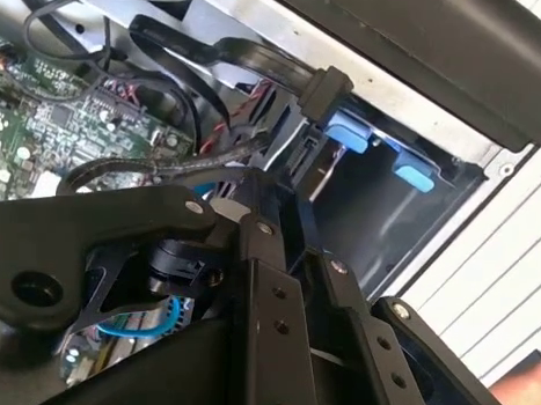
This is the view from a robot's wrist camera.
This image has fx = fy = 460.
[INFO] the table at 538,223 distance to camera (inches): 14.6
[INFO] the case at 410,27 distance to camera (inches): 5.6
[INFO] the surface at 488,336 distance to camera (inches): 17.0
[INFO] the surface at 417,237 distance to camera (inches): 7.7
